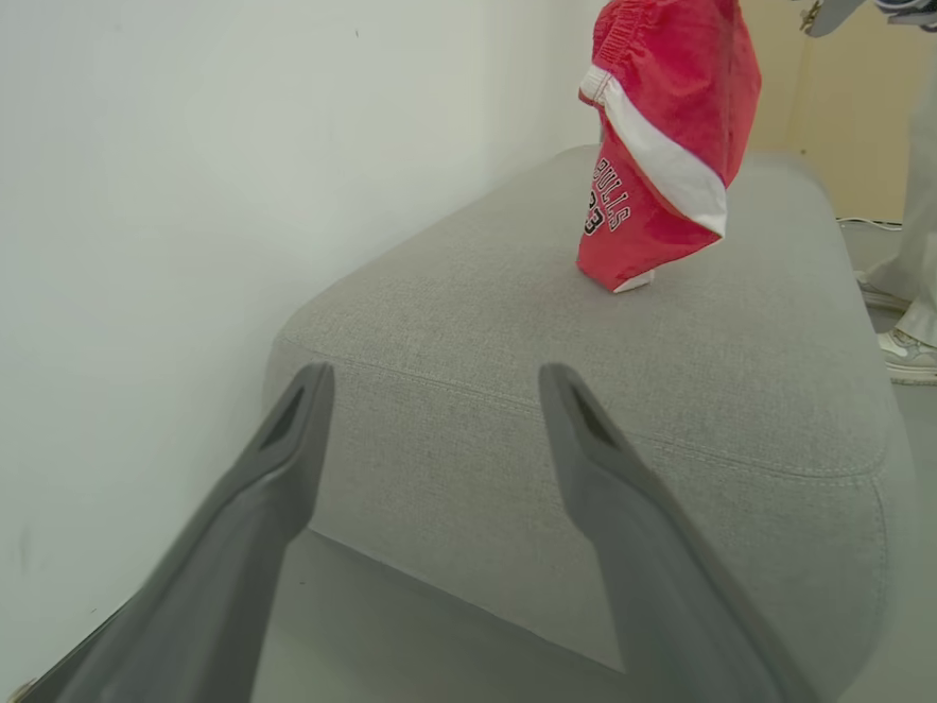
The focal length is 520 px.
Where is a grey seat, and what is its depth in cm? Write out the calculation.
Position in the image: (724, 356)
Edges: (271, 357), (906, 439)
Size in pixels = √((906 − 271)² + (439 − 357)²) = 640 px
Real size ≈ 47.9 cm
Depth = focal length × real size / size in pixels = 520 × 47.9 / 640 = 38.9 cm
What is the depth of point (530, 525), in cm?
36.5
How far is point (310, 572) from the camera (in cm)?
60.4
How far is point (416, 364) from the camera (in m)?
0.406
